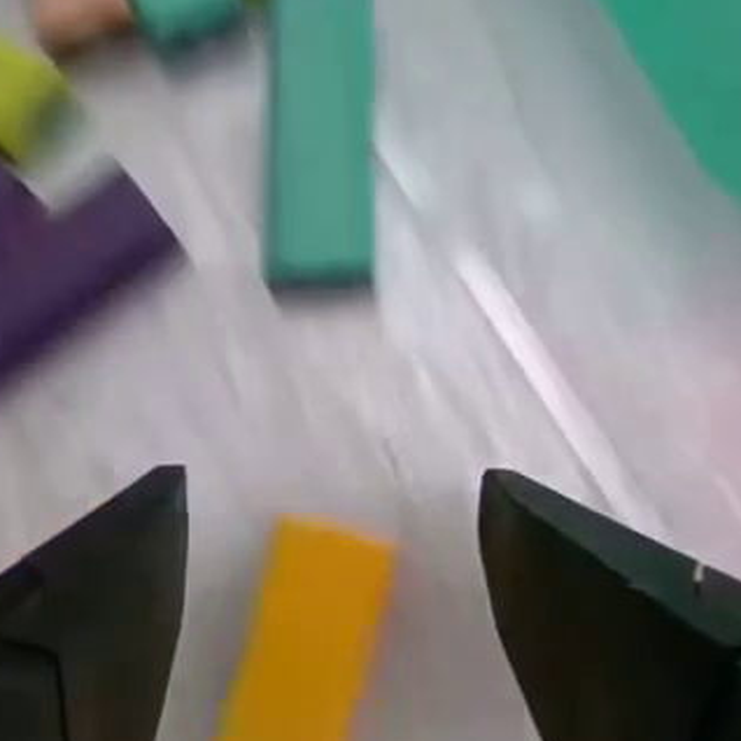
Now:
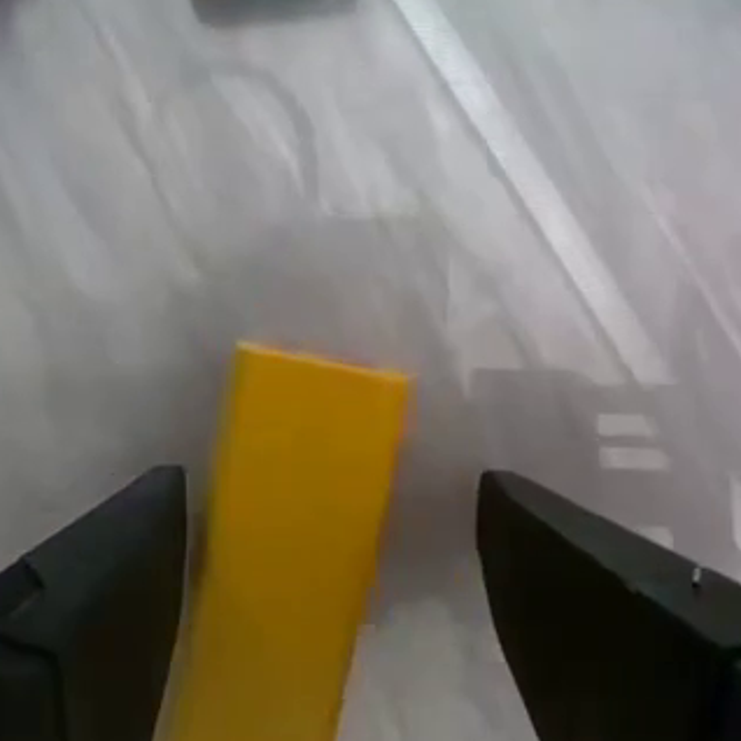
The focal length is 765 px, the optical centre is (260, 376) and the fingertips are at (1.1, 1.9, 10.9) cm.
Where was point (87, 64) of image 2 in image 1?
[204, 334]
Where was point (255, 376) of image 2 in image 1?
[289, 539]
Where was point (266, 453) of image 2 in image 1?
[294, 589]
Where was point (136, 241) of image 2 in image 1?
[223, 447]
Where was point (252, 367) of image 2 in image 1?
[288, 532]
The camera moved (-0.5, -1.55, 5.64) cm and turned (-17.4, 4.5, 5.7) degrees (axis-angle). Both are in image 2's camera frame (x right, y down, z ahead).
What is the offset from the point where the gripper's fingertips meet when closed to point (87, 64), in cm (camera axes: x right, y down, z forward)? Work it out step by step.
Match in image 1: (204, 334)
Lens distortion: small
With the camera's turn undone = (204, 334) rotated by (17.4, -4.5, -5.7) degrees = (121, 98)
Parallax in x = 121 - 87 = 34 px
Pixels from centre = 121 - 260 = -139 px
Depth = (focal length × move right - pixels from centre × move ahead) / parallax = (765 × (-0.5) - (-139) × 5.64) / 34 = (-382.5 - (-783.96)) / 34 = 401.46 / 34 = 11.8 cm
Right of the camera = (x - centre x) × depth / focal length = (87 - 260) × 11.8 / 765 = -2.7 cm
Down from the camera = (y - centre y) × depth / focal length = (64 - 376) × 11.8 / 765 = -4.8 cm
From the fingertips = (right, down, depth) - fingertips = (-2.7, -4.8, 11.8) - (1.1, 1.9, 10.9) = (-3.8, -6.7, 0.9) cm
Between the fingers? no
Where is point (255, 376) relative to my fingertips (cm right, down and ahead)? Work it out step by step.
Match in image 1: (289, 539)
Lens distortion: small
With the camera's turn undone = (289, 539) rotated by (17.4, -4.5, -5.7) degrees = (233, 304)
Parallax in y = 304 - 376 = -72 px
Pixels from centre = 304 - 376 = -72 px
Depth = (focal length × move down - pixels from centre × move ahead) / parallax = (765 × (-1.55) - (-72) × 5.64) / (-72) = (-1185.75 - (-406.08)) / (-72) = -779.67 / (-72) = 10.8 cm
Right of the camera = (x - centre x) × depth / focal length = (255 - 260) × 10.8 / 765 = -0.1 cm
Down from the camera = (y - centre y) × depth / focal length = (376 - 376) × 10.8 / 765 = 0.0 cm
From the fingertips = (right, down, depth) - fingertips = (-0.1, 0.0, 10.8) - (1.1, 1.9, 10.9) = (-1.2, -1.9, -0.1) cm
Between the fingers? maybe
